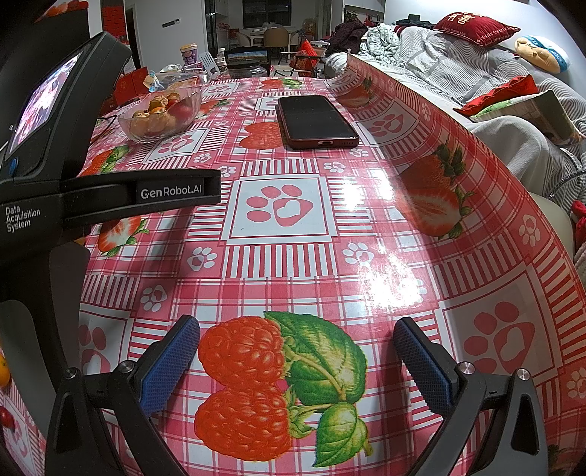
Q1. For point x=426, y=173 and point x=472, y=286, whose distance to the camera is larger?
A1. point x=426, y=173

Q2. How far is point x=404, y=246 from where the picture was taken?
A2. about 0.148 m

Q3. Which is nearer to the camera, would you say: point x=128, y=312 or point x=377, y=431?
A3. point x=377, y=431

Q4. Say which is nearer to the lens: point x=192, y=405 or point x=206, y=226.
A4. point x=192, y=405

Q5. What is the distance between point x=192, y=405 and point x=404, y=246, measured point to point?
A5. about 0.161 m

